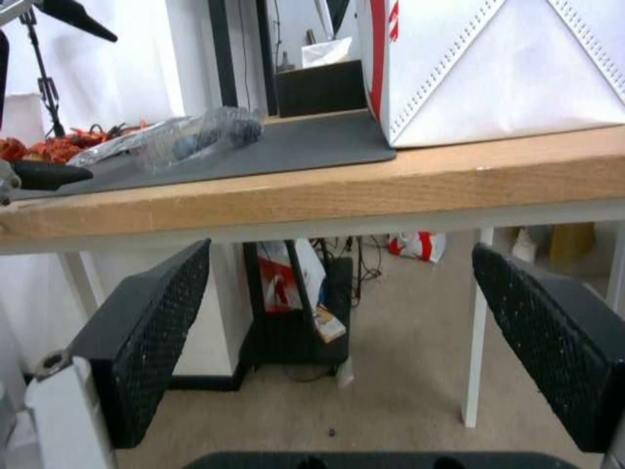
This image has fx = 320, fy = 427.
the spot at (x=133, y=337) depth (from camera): 7.3 cm
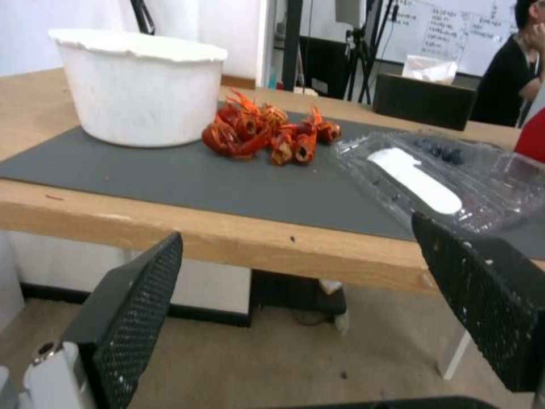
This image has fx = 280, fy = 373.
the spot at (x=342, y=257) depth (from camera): 23.5 cm
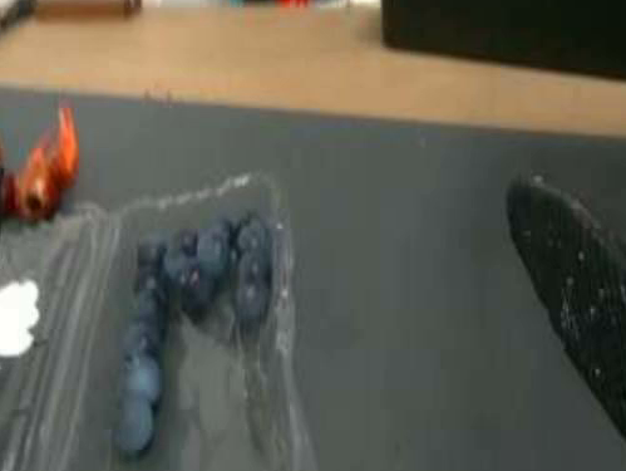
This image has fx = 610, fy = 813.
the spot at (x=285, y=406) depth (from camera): 29.0 cm
